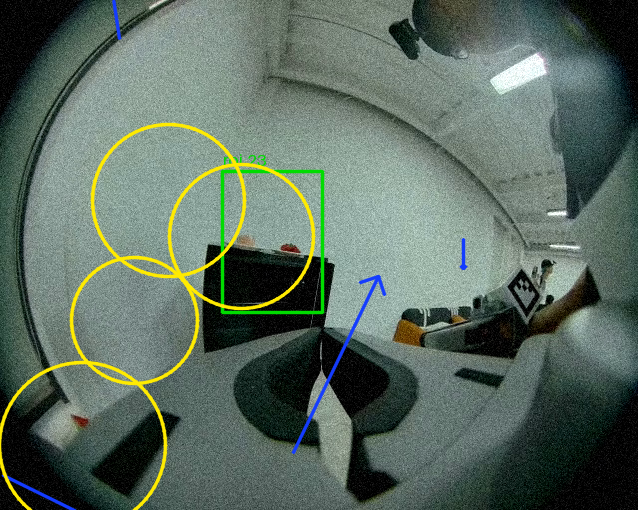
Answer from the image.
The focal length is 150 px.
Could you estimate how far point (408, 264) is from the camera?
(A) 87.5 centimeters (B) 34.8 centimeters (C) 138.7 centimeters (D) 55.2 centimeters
(C)
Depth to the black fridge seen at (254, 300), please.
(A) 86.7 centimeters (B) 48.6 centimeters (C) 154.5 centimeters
(B)
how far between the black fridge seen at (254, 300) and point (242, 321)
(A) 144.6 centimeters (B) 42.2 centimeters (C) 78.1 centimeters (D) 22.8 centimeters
(D)
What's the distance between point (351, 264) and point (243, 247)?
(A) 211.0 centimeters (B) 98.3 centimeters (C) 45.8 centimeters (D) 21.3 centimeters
(B)
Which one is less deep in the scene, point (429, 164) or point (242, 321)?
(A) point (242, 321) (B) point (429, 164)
(A)
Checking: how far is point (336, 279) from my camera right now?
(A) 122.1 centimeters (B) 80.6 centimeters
(A)
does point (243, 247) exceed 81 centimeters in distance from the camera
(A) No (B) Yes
(A)
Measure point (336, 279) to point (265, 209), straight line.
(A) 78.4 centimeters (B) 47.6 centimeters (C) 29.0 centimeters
(A)
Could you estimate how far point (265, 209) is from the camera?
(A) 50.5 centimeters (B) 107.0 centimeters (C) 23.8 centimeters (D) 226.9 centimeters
(B)
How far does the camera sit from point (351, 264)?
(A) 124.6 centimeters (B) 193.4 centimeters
(A)
